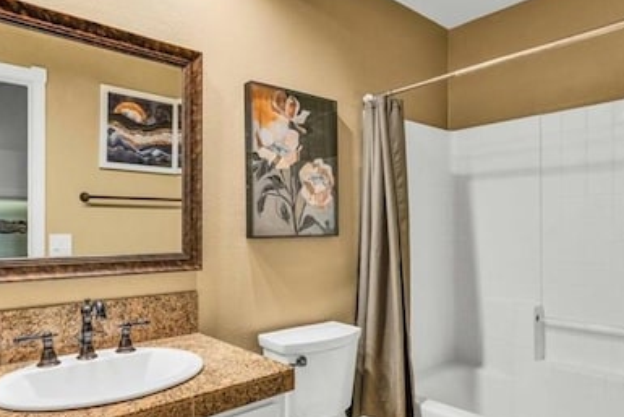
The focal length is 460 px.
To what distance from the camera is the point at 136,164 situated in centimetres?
155

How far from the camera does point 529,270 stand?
97.6 inches

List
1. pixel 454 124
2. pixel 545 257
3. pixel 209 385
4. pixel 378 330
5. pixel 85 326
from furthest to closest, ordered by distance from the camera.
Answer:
pixel 454 124, pixel 545 257, pixel 378 330, pixel 85 326, pixel 209 385

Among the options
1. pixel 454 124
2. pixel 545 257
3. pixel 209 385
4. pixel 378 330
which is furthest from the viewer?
pixel 454 124

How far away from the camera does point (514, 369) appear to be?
2438mm

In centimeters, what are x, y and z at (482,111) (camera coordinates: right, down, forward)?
(100, -56, 281)

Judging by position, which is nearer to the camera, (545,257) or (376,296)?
(376,296)

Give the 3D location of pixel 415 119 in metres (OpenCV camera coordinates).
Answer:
(0.59, -0.49, 2.69)

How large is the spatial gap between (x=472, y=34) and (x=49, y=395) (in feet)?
9.22

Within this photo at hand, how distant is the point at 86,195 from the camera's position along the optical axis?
144 cm

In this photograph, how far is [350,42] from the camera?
7.63 ft

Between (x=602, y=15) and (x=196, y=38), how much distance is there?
1.98m

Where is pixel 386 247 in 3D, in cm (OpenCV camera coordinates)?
(34, 19, 208)

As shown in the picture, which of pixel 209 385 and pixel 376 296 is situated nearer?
pixel 209 385

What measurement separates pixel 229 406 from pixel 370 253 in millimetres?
1170

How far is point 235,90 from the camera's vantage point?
1841mm

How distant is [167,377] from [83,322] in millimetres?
308

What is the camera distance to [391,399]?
1949 millimetres

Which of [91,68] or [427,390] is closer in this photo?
[91,68]

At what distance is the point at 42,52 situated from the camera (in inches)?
55.2

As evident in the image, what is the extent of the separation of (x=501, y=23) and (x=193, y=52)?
6.20 ft

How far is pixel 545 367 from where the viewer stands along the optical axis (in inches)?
92.4

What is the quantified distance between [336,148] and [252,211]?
1.89 ft
